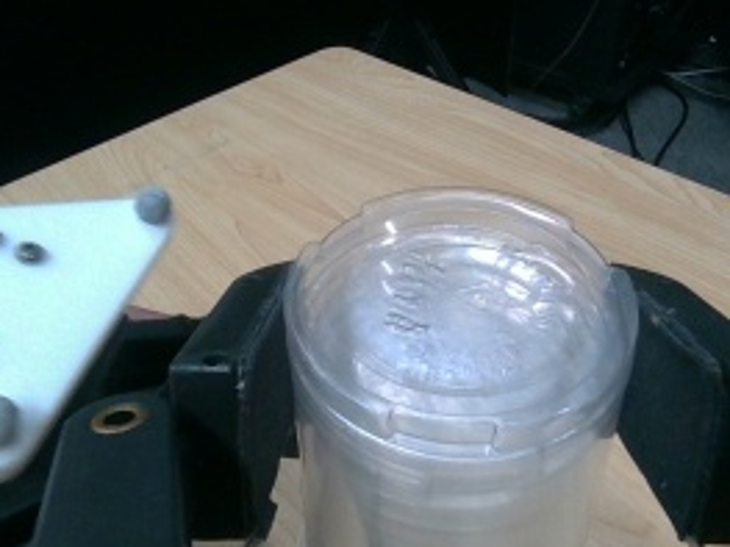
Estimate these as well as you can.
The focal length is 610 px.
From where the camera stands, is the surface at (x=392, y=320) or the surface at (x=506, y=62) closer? surface at (x=392, y=320)
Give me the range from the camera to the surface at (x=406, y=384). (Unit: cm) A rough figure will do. 8
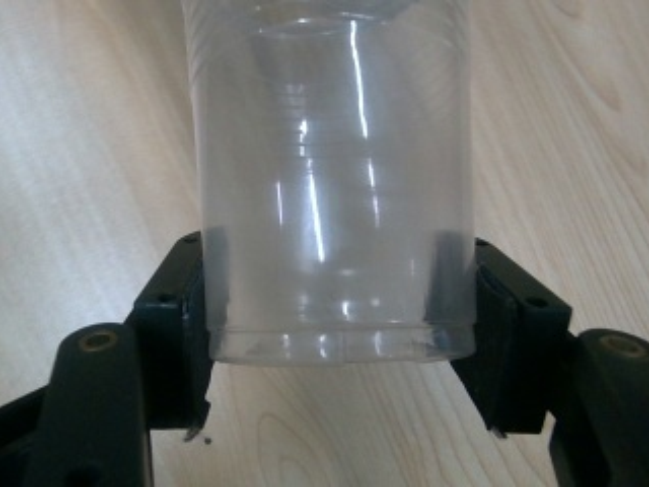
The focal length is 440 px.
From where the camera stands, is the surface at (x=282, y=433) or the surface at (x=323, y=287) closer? surface at (x=323, y=287)
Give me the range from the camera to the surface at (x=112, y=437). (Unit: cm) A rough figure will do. 5
